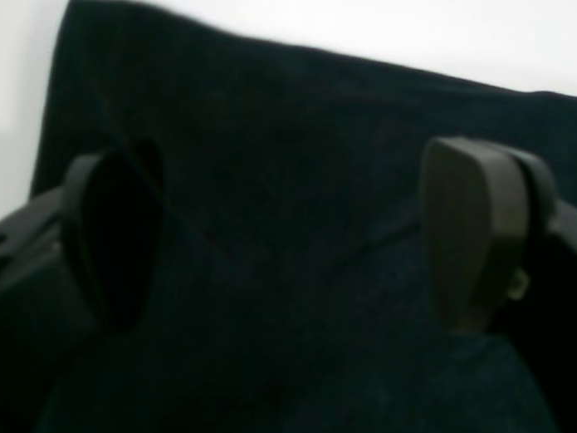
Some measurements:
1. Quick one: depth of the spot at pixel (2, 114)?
14 centimeters
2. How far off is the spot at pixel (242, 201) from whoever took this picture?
14 centimeters
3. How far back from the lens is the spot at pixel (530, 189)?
7 centimeters
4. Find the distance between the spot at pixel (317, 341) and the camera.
13 centimeters
